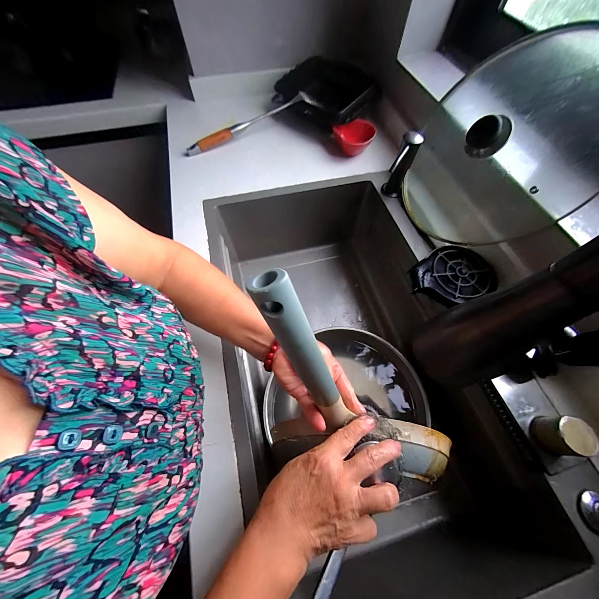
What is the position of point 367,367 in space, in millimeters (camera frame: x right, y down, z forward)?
(158, 158, 589)

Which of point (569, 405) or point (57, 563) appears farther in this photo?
point (569, 405)

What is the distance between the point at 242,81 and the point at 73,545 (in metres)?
0.93

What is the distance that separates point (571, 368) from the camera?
352 millimetres

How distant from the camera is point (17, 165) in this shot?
15.7cm

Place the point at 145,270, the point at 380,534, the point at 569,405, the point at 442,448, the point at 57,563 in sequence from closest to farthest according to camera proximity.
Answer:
the point at 57,563 → the point at 145,270 → the point at 442,448 → the point at 569,405 → the point at 380,534

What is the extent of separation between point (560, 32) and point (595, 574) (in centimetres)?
69.3

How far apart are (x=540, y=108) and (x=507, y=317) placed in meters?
0.43

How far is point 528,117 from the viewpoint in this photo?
370 millimetres

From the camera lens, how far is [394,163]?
1.529 ft

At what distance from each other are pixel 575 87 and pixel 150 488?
662 millimetres

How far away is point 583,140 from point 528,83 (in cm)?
14.4

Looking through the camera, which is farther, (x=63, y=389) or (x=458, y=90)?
(x=458, y=90)

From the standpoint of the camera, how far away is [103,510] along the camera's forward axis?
0.16 m

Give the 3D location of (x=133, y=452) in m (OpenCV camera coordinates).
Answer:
(-0.114, 0.105, 0.175)

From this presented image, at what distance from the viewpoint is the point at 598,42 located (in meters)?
0.34

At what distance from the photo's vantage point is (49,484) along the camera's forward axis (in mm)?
140

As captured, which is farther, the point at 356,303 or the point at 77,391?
the point at 356,303

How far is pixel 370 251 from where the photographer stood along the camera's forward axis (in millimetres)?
707

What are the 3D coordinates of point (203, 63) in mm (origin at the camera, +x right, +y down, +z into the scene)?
(-328, -804, 864)

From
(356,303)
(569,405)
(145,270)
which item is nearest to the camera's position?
(145,270)

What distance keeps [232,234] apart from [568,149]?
0.61 m

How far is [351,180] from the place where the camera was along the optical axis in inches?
23.78
